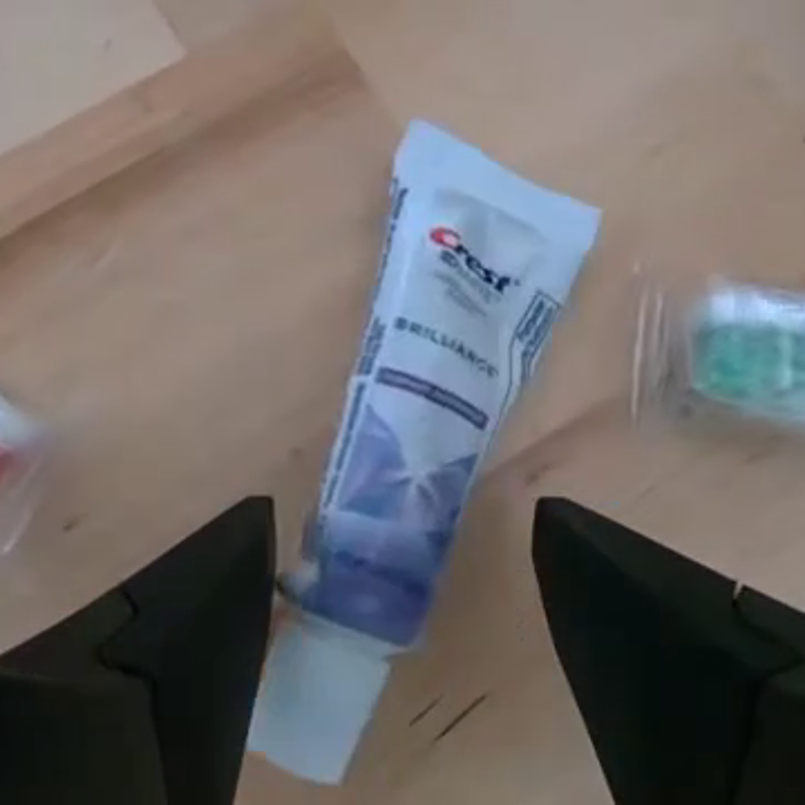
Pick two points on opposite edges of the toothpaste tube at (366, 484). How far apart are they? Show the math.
Real size ~ 10.6 cm
Edges: (248, 750), (507, 169)
Size in pixels = sqrt((507 - 248)**2 + (750 - 169)**2) = 636 px
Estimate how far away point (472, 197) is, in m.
0.119
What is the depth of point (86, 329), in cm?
12.4
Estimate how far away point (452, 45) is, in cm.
13.4
